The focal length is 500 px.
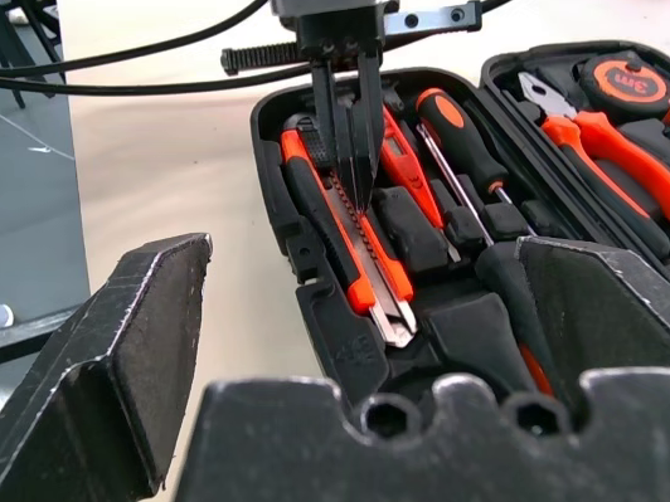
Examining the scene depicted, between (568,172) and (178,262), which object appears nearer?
(178,262)

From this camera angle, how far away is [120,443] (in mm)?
63

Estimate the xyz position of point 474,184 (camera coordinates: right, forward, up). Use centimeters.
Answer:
(7.1, 25.5, 3.4)

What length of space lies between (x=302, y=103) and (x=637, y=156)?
0.589ft

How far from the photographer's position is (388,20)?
0.22 m

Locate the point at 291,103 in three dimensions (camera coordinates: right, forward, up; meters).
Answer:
(-0.024, 0.273, 0.081)

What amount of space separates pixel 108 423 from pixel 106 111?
0.956ft

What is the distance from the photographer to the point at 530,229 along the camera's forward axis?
23.6 centimetres

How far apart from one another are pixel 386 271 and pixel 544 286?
5.04 inches

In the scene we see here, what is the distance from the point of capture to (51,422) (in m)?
0.06

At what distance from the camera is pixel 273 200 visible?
0.23 meters

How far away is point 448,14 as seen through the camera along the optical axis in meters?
0.22

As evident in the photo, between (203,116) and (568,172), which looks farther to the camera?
(203,116)

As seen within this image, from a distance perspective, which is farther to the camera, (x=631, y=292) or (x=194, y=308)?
(x=194, y=308)

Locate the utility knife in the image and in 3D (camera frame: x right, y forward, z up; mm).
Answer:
(345, 232), at (5, 232, 9)

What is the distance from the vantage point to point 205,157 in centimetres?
28.4

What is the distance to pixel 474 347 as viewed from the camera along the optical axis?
0.634 feet

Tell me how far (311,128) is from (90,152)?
12.9 centimetres
